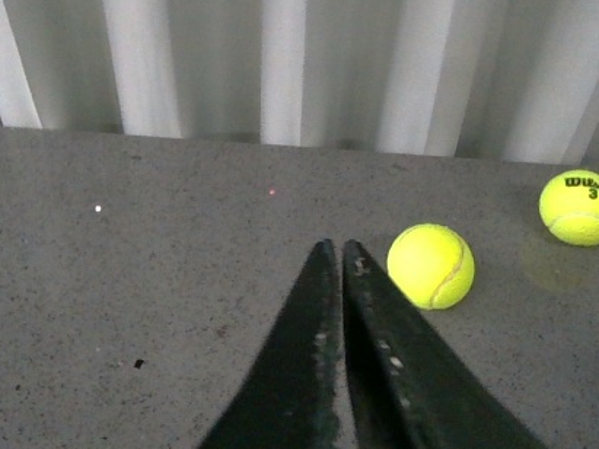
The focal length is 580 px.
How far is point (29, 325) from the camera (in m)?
0.44
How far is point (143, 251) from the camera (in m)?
0.51
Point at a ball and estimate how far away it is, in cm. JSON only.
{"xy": [430, 263], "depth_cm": 43.5}
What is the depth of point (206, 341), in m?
0.43
